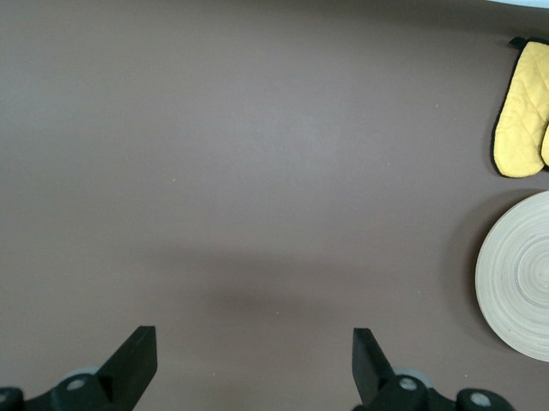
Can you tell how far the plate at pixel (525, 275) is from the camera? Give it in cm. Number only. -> 56.9
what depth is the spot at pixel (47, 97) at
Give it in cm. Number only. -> 57.0
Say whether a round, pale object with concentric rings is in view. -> Yes, it is.
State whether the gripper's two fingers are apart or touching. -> They are apart.
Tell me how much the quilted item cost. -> I can't tell its price from the photo.
